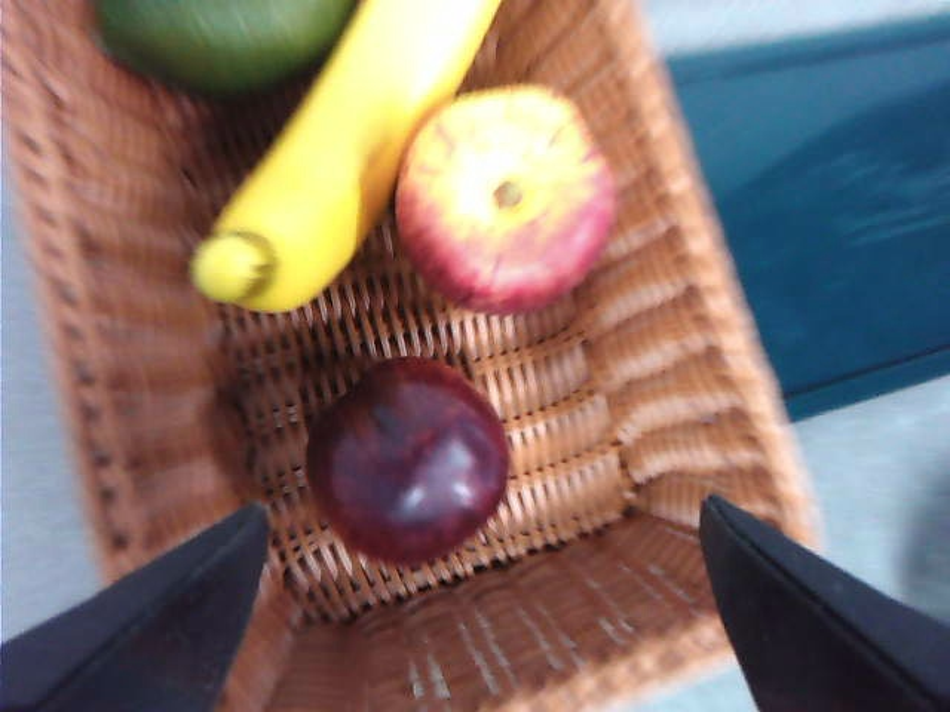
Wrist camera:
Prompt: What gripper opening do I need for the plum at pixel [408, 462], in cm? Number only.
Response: 5.6

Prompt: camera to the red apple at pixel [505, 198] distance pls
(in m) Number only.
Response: 0.196

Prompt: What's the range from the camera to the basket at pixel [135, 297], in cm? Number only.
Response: 20.0

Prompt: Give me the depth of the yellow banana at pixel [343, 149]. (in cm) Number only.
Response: 20.6

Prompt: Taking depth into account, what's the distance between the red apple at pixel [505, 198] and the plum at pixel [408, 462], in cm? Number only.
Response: 8.1

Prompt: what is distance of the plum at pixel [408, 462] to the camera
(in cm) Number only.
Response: 18.4

